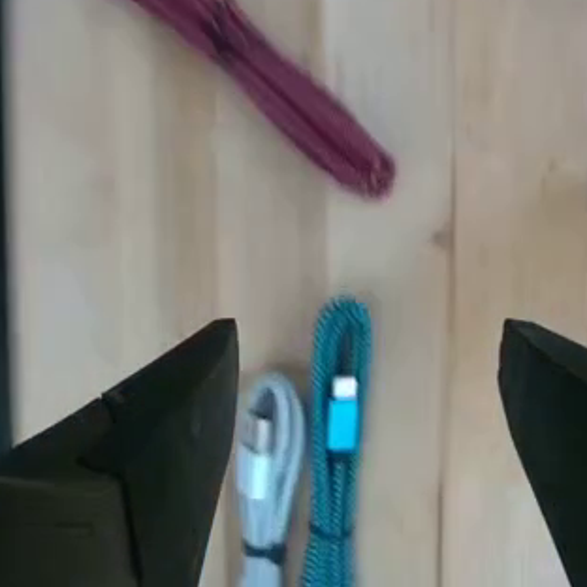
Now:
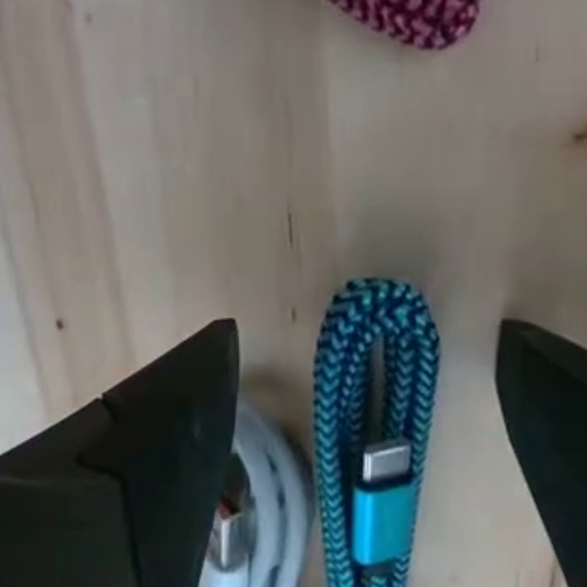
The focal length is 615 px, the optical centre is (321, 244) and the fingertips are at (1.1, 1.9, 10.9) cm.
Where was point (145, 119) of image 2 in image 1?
[242, 229]
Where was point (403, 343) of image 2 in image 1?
[356, 327]
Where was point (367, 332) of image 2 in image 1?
[342, 323]
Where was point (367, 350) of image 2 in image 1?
[342, 335]
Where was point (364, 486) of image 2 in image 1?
[334, 400]
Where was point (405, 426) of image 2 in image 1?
[356, 370]
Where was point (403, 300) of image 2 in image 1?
[356, 306]
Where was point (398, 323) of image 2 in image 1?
[353, 317]
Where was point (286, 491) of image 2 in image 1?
[294, 409]
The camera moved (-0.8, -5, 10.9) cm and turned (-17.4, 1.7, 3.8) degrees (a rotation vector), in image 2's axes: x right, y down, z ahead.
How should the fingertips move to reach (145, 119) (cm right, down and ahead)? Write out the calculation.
In image 1: (242, 229)
Lens distortion: small
Without the rotation = (242, 229) rotated by (17.4, -1.7, -3.8) degrees = (211, 41)
Disparity in y = 41 - 119 = -78 px
Pixels from centre = 41 - 244 = -203 px
Depth = (focal length * move down - pixels from centre * move ahead) / disparity = (615 * (-5) - (-203) * 10.9) / (-78) = (-3075 - (-2212.7)) / (-78) = -862.3 / (-78) = 11.1 cm
Right of the camera = (x - centre x) * depth / focal length = (145 - 321) * 11.1 / 615 = -3.2 cm
Down from the camera = (y - centre y) * depth / focal length = (119 - 244) * 11.1 / 615 = -2.3 cm
From the fingertips = (right, down, depth) - fingertips = (-3.2, -2.3, 11.1) - (1.1, 1.9, 10.9) = (-4.3, -4.2, 0.2) cm
If I closed now, would that point be between the fingertips? no
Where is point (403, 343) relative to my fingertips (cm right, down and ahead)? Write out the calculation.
In image 1: (356, 327)
Lens distortion: small
Without the rotation = (356, 327) rotated by (17.4, -1.7, -3.8) degrees = (337, 137)
Disparity in y = 137 - 343 = -206 px
Pixels from centre = 137 - 244 = -107 px
Depth = (focal length * move down - pixels from centre * move ahead) / disparity = (615 * (-5) - (-107) * 10.9) / (-206) = (-3075 - (-1166.3)) / (-206) = -1908.7 / (-206) = 9.3 cm
Right of the camera = (x - centre x) * depth / focal length = (403 - 321) * 9.3 / 615 = 1.2 cm
Down from the camera = (y - centre y) * depth / focal length = (343 - 244) * 9.3 / 615 = 1.5 cm
From the fingertips = (right, down, depth) - fingertips = (1.2, 1.5, 9.3) - (1.1, 1.9, 10.9) = (0.1, -0.4, -1.6) cm
If I closed now, would that point be between the fingertips? yes
